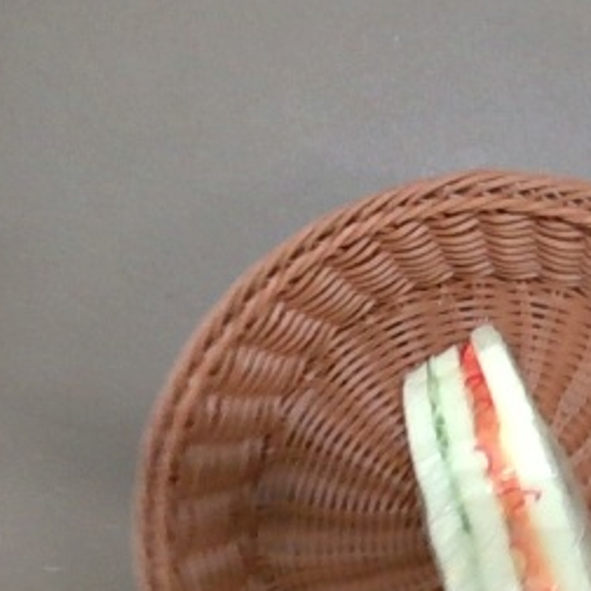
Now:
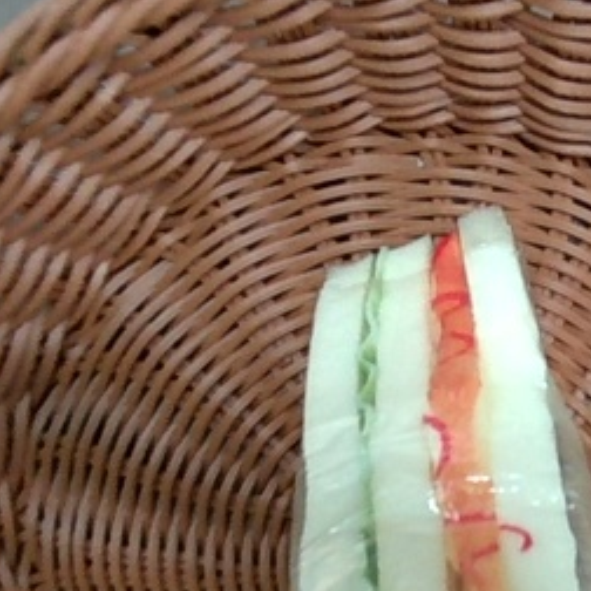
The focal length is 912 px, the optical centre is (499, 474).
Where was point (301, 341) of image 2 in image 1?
[396, 417]
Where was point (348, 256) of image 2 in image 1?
[412, 364]
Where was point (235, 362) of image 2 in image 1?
[361, 437]
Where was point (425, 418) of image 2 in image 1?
[476, 447]
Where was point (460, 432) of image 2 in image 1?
[495, 450]
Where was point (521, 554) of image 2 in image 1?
[536, 502]
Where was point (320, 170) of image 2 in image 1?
[385, 319]
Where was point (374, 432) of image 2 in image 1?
[451, 460]
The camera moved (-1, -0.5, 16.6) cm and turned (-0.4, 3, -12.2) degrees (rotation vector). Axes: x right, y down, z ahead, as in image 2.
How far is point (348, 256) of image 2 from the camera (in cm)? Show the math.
In image 1: (412, 364)
Lens distortion: small
With the camera's turn undone = (412, 364) rotated by (0.4, -3, 12.2) degrees = (390, 336)
Shift in y = 336 − 256 = 80 px
Pixels from centre = 336 − 474 = -138 px
Depth = (focal length × move down − pixels from centre × move ahead) ÷ shift = (912 × (-0.5) − (-138) × 16.6) ÷ 80 = (-456 − (-2290.8)) ÷ 80 = 1834.8 ÷ 80 = 22.9 cm
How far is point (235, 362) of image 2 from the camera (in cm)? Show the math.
In image 1: (361, 437)
Lens distortion: small
With the camera's turn undone = (361, 437) rotated by (0.4, -3, 12.2) degrees = (324, 397)
Shift in x = 324 − 235 = 89 px
Pixels from centre = 324 − 499 = -175 px
Depth = (focal length × move right − pixels from centre × move ahead) ÷ shift = (912 × (-1) − (-175) × 16.6) ÷ 89 = (-912 − (-2905)) ÷ 89 = 1993 ÷ 89 = 22.4 cm
